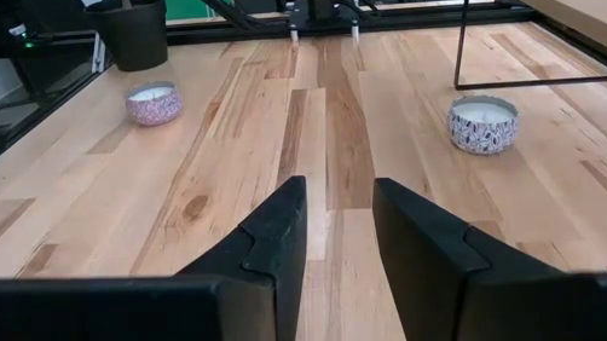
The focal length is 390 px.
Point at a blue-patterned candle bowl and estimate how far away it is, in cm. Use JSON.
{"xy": [480, 115], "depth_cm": 36.6}
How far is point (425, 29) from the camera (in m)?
0.688
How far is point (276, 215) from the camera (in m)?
0.079
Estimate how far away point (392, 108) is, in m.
0.453
